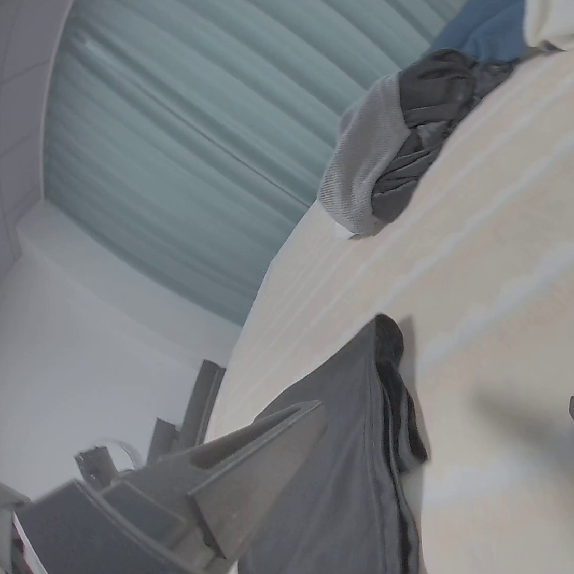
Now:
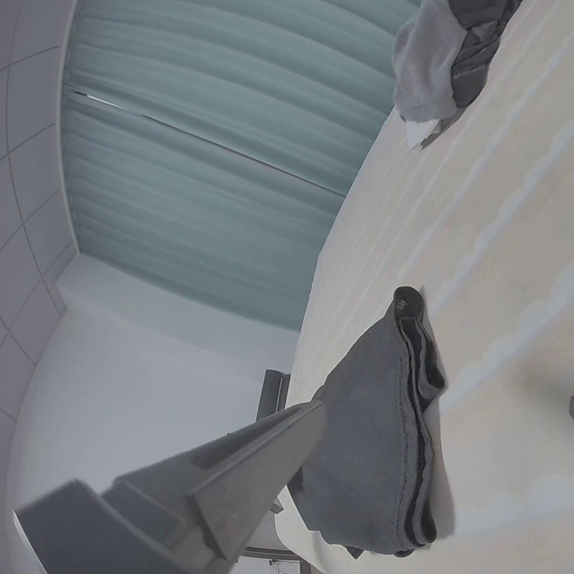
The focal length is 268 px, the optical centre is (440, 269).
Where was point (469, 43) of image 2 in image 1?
[408, 147]
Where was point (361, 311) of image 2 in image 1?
[271, 383]
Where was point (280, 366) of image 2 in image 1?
[217, 358]
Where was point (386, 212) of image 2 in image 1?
[310, 285]
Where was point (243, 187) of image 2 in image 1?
[209, 175]
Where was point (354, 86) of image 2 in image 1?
[338, 100]
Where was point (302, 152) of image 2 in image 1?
[273, 153]
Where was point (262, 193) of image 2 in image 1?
[227, 185]
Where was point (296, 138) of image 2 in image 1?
[270, 138]
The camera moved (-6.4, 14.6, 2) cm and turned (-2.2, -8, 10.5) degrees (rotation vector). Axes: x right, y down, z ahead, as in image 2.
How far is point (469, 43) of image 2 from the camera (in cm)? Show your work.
In image 1: (408, 147)
Lens distortion: too large to triangulate
Estimated depth ≈ 29.9 cm
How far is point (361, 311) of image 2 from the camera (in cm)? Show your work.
In image 1: (271, 383)
Lens distortion: too large to triangulate
Estimated depth ≈ 39.0 cm
